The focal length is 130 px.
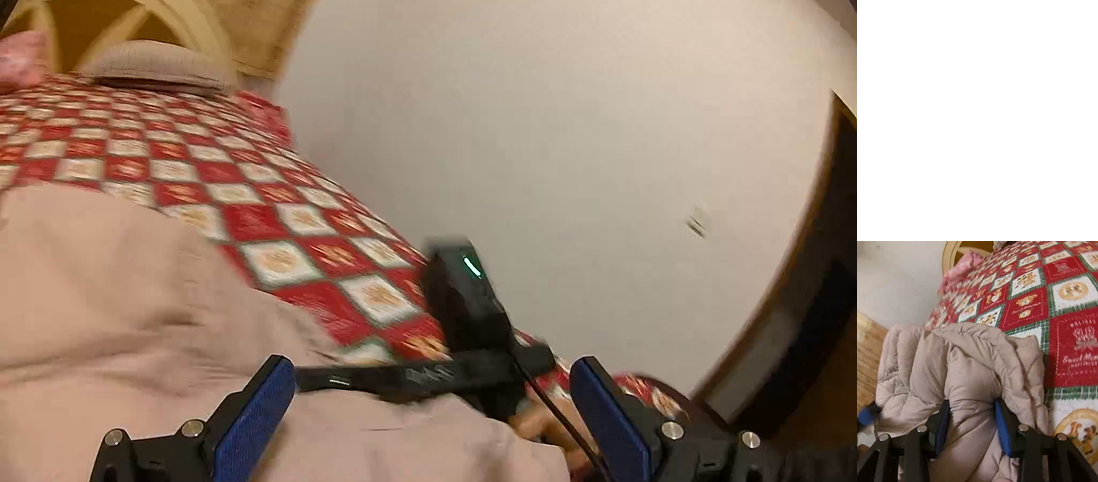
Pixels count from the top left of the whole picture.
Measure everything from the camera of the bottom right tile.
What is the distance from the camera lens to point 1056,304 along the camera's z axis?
165mm

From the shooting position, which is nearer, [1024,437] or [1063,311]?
[1024,437]

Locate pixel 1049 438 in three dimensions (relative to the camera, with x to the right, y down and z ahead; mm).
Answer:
(47, 49, 66)

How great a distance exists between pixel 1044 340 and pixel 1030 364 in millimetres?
69

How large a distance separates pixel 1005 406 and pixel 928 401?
73mm

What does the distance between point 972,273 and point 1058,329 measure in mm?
1016

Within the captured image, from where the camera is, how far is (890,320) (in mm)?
1519

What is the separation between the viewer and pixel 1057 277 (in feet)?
0.617

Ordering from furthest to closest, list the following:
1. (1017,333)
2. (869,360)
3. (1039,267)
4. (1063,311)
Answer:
1. (869,360)
2. (1039,267)
3. (1017,333)
4. (1063,311)

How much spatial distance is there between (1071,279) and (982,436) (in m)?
0.274

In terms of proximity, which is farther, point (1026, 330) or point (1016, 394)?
point (1026, 330)

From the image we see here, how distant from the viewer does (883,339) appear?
1.391 metres

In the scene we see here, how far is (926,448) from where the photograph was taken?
0.198 ft

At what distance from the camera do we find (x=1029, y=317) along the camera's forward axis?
0.642ft

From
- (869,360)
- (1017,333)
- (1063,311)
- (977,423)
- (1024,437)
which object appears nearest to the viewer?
(1024,437)

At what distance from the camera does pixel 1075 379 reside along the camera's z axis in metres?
0.102

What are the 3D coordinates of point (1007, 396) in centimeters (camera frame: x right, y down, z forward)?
(2.5, 2.8, 10.2)

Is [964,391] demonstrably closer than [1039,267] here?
Yes

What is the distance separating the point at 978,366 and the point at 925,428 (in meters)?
0.066

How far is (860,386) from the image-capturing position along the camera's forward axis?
1.128 meters

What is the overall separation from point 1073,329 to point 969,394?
0.141 m

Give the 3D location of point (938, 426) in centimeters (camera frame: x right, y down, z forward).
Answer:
(-2.5, 4.2, 7.6)

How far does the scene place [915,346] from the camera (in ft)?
0.426
